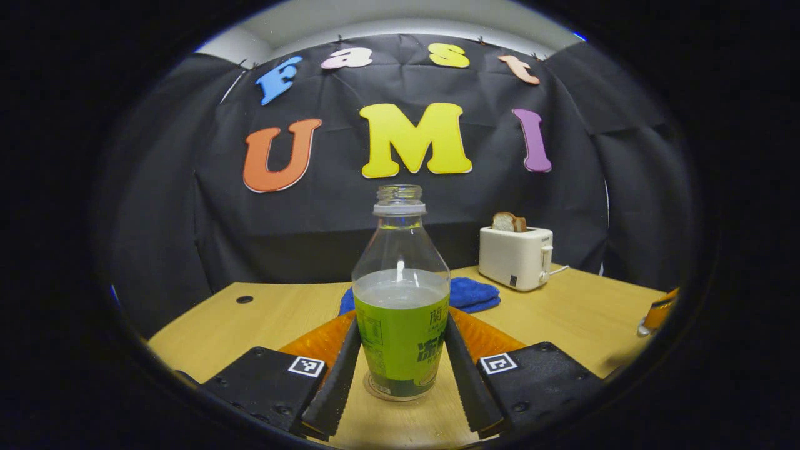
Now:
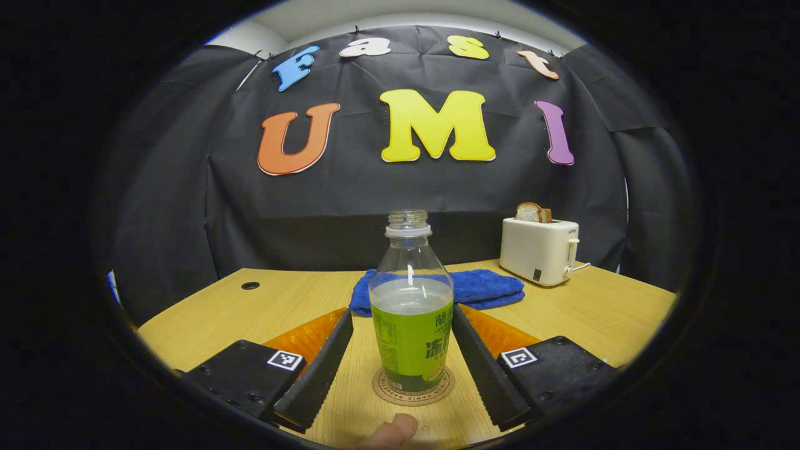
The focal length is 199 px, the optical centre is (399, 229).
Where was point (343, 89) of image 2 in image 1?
[324, 103]
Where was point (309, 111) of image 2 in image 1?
[291, 127]
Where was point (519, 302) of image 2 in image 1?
[496, 308]
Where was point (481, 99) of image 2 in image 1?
[459, 110]
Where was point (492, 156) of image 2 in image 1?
[469, 168]
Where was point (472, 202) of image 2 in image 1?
[449, 214]
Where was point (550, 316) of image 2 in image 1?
[526, 320]
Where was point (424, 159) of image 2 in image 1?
[402, 174]
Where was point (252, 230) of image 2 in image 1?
[241, 246]
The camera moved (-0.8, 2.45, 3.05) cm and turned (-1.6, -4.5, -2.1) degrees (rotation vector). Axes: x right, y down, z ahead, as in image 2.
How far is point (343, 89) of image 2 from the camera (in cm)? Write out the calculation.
Match in image 1: (324, 103)
Lens distortion: too large to triangulate
Estimated depth ≈ 48.4 cm
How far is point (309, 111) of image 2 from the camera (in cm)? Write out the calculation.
Match in image 1: (291, 127)
Lens distortion: too large to triangulate
Estimated depth ≈ 48.5 cm
